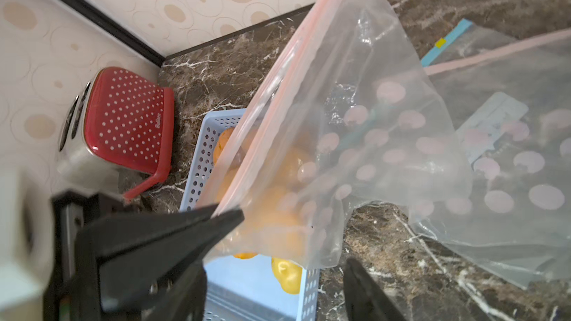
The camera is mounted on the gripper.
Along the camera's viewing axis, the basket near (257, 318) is 0.378 m out.
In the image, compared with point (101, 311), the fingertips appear higher.
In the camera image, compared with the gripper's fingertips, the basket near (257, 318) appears lower.
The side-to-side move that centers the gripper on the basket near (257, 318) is 0.028 m left.
